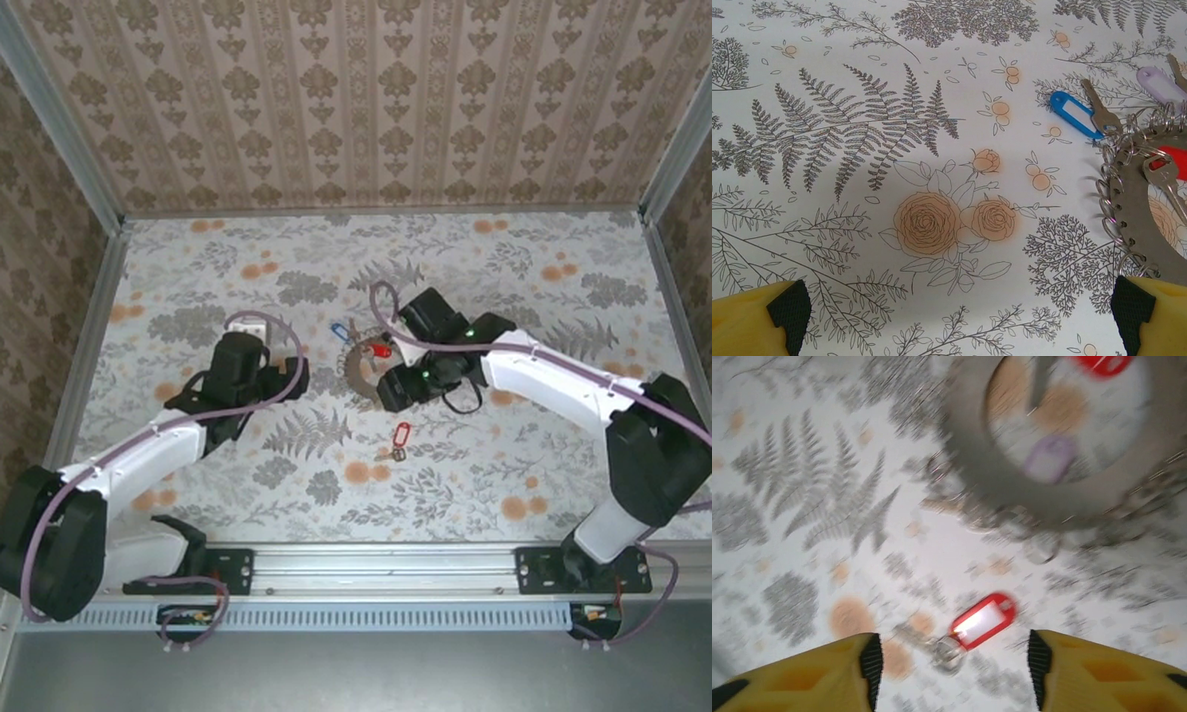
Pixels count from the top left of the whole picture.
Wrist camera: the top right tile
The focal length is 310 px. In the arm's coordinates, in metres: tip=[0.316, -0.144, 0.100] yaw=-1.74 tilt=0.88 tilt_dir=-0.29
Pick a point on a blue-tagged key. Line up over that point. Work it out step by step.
Blue-tagged key: pixel (1072, 113)
Spot straight below the gripper: (936, 304)
Error right in the image ≈ 0.099 m
Error up in the image ≈ 0.132 m
Image right, in the arm's axes = (cos(yaw), sin(yaw)) = (cos(-1.74), sin(-1.74)) = (-0.168, -0.986)
Image up, in the arm's axes = (-sin(yaw), cos(yaw)) = (0.986, -0.168)
Move = error right × image right + error up × image up = 0.099 × (-0.168, -0.986) + 0.132 × (0.986, -0.168) = (0.114, -0.120) m
New position = tip + move = (0.316, -0.144) + (0.114, -0.120) = (0.430, -0.264) m
Length of the move = √(0.114² + (-0.120)²) = 0.166 m
Already lined up (within 0.02 m)? 0.166 ≥ 0.02, so no
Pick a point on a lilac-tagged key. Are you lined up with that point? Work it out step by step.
Lilac-tagged key: pixel (1162, 82)
Spot straight below the gripper: (936, 304)
Error right in the image ≈ 0.185 m
Error up in the image ≈ 0.171 m
Image right, in the arm's axes = (cos(yaw), sin(yaw)) = (cos(-1.74), sin(-1.74)) = (-0.168, -0.986)
Image up, in the arm's axes = (-sin(yaw), cos(yaw)) = (0.986, -0.168)
Move = error right × image right + error up × image up = 0.185 × (-0.168, -0.986) + 0.171 × (0.986, -0.168) = (0.138, -0.211) m
New position = tip + move = (0.316, -0.144) + (0.138, -0.211) = (0.454, -0.355) m
Length of the move = √(0.138² + (-0.211)²) = 0.252 m
Lined up (within 0.02 m)? 0.252 ≥ 0.02, so no
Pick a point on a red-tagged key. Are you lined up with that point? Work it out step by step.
Red-tagged key: pixel (1181, 163)
Spot straight below the gripper: (936, 304)
Error right in the image ≈ 0.175 m
Error up in the image ≈ 0.094 m
Image right, in the arm's axes = (cos(yaw), sin(yaw)) = (cos(-1.74), sin(-1.74)) = (-0.168, -0.986)
Image up, in the arm's axes = (-sin(yaw), cos(yaw)) = (0.986, -0.168)
Move = error right × image right + error up × image up = 0.175 × (-0.168, -0.986) + 0.094 × (0.986, -0.168) = (0.063, -0.188) m
New position = tip + move = (0.316, -0.144) + (0.063, -0.188) = (0.379, -0.332) m
Length of the move = √(0.063² + (-0.188)²) = 0.198 m
Lined up (within 0.02 m)? 0.198 ≥ 0.02, so no
